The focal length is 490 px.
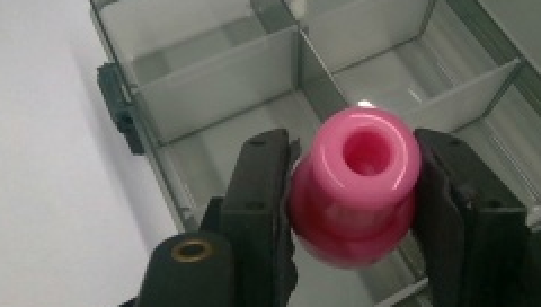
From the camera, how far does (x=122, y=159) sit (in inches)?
8.04

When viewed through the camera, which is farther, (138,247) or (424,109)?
(138,247)

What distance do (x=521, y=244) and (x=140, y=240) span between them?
0.487 ft

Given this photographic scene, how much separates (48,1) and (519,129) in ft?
0.735

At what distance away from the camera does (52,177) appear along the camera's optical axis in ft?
0.662

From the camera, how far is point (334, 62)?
0.207 meters

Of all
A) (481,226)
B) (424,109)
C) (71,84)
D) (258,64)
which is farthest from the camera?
(71,84)

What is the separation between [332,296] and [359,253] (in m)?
0.099

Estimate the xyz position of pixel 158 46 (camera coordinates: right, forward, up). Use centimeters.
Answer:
(-4.9, 22.0, 4.8)

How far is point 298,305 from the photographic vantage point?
0.177 m

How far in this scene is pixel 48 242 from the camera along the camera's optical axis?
7.51 inches

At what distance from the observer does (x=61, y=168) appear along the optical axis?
8.02 inches

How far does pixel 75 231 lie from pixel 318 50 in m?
0.117

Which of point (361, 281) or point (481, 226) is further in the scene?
point (361, 281)

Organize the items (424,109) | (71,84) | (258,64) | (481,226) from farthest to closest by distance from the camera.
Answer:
(71,84), (258,64), (424,109), (481,226)

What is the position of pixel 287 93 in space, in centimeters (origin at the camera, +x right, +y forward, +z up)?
(0.8, 21.0, 2.6)

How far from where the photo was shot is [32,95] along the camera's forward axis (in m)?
0.219

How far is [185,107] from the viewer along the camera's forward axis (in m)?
0.187

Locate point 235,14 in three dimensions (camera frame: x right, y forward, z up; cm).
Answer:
(-1.6, 22.5, 6.4)

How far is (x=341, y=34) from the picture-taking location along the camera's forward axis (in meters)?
0.192

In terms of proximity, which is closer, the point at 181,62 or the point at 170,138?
the point at 170,138

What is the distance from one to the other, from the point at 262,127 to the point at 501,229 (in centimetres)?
14.4

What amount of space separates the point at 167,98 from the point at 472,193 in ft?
0.419
